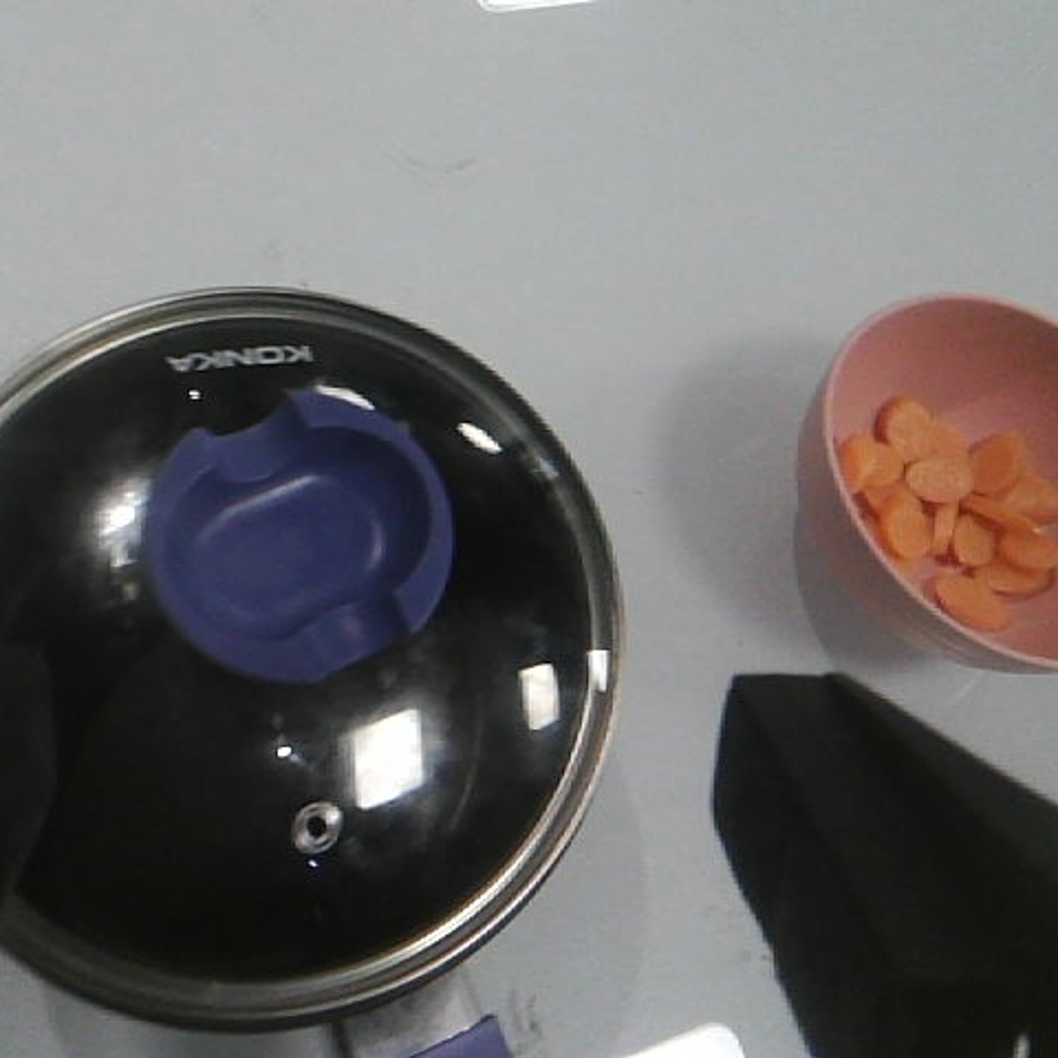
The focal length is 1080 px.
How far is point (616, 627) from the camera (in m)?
0.27
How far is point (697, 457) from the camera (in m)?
0.40
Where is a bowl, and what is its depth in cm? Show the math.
Pixel: (997, 369)
Edge pixels: (947, 296), (947, 657)
Apparent size = 657 - 296 = 361 px
Real size ≈ 12.5 cm
Distance = focal length * real size / apparent size = 1080 * 12.5 / 361 = 37.4 cm
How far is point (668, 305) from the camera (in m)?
0.43
